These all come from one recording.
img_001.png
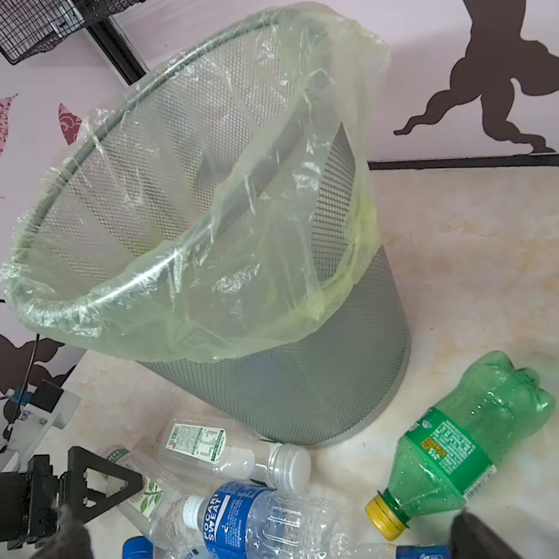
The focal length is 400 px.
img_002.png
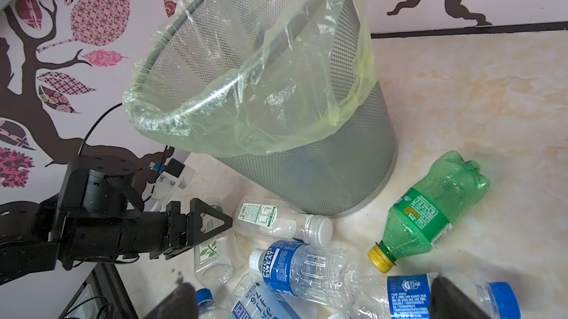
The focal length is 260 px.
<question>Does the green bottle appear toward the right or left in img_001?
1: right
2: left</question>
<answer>1</answer>
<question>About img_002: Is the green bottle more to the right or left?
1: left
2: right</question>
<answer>2</answer>
